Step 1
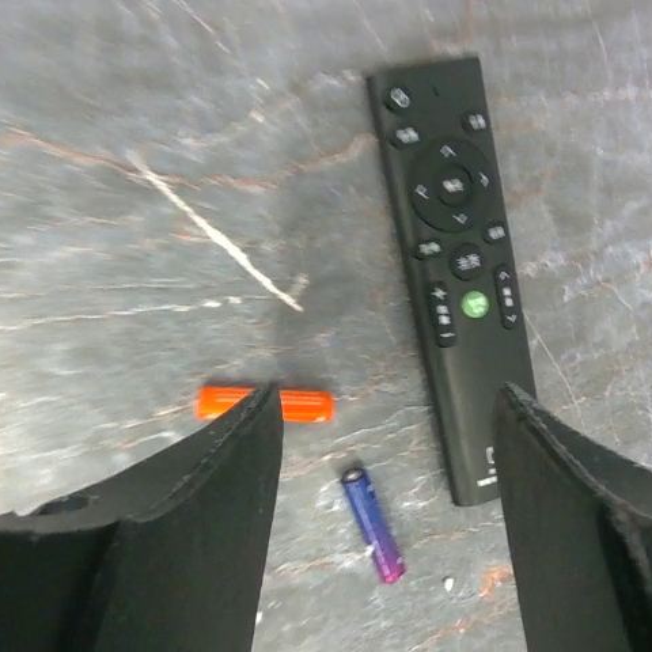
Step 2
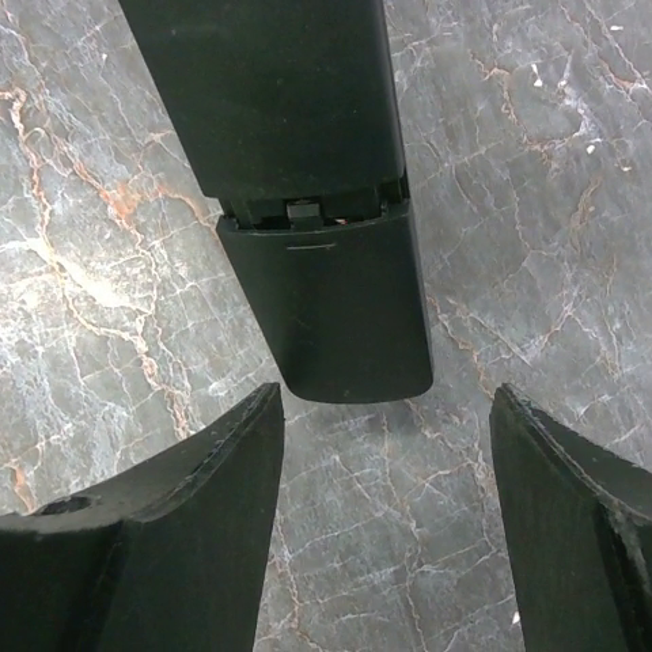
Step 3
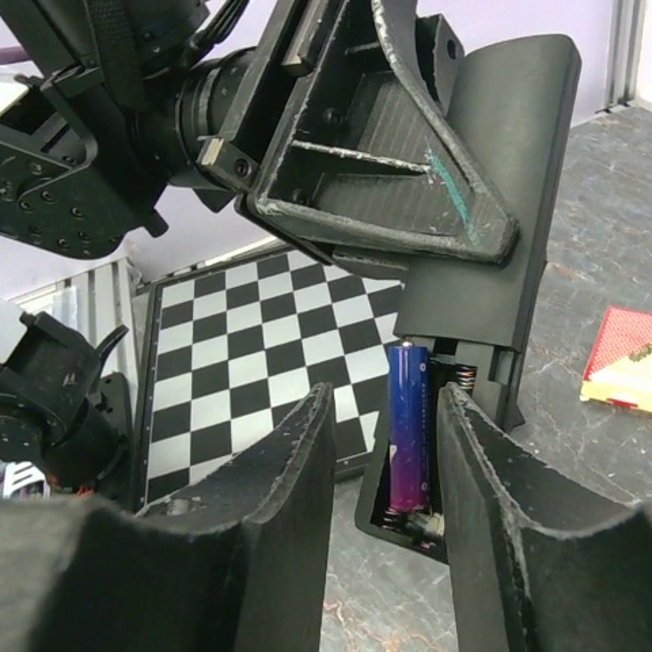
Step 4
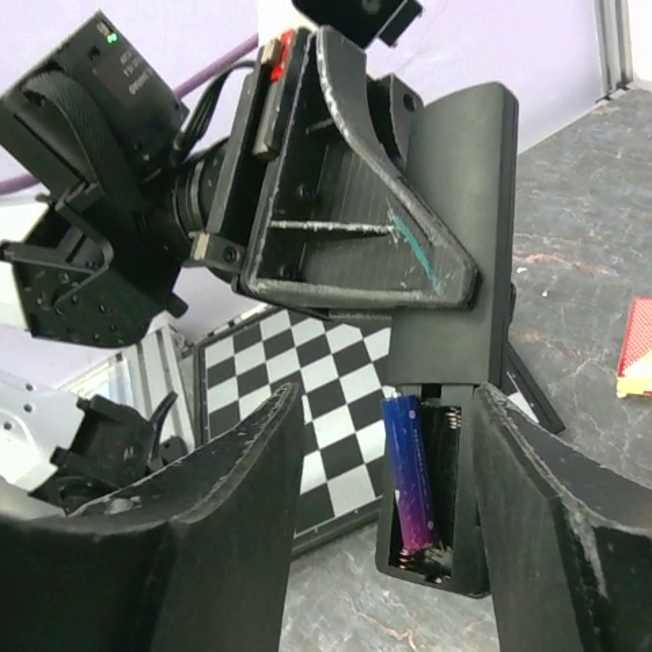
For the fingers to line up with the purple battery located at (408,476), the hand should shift 6 millimetres to the right.
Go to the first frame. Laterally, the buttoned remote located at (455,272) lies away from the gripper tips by 22 millimetres to the right.
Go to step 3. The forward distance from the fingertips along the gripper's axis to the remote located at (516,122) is 66 millimetres.
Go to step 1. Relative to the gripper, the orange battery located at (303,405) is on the left.
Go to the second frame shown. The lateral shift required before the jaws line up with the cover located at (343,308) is 9 millimetres to the left.
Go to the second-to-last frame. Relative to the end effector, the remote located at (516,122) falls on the right.
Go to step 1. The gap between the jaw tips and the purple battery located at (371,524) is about 77 millimetres.
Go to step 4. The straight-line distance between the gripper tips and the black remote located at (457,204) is 64 millimetres.
